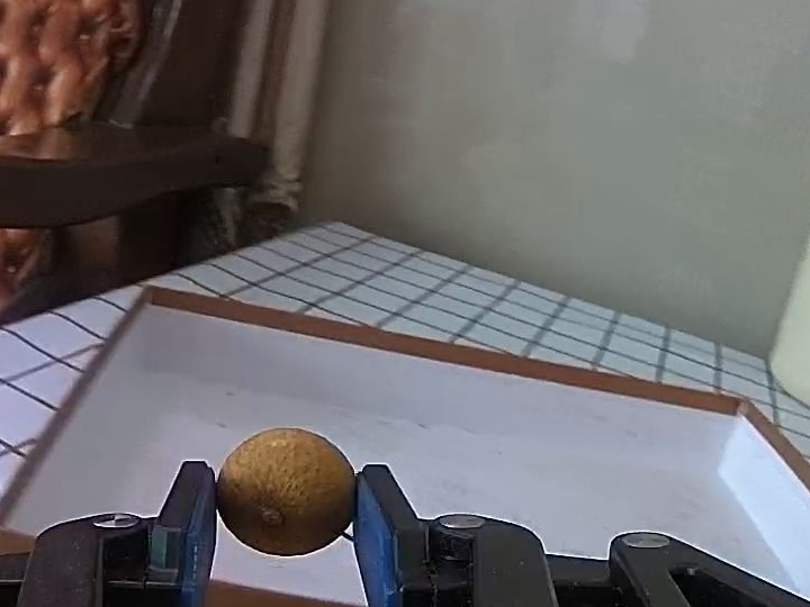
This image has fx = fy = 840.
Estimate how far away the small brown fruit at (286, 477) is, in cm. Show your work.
Real span ≈ 2.2 cm
Edges: (286, 428), (286, 556)
Apparent span = 556 - 428 = 128 px
Distance from the camera = focal length × real span / apparent span = 840 × 2.2 / 128 = 14.4 cm
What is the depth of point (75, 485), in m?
0.286
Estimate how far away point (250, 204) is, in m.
0.845
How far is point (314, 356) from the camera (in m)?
0.416
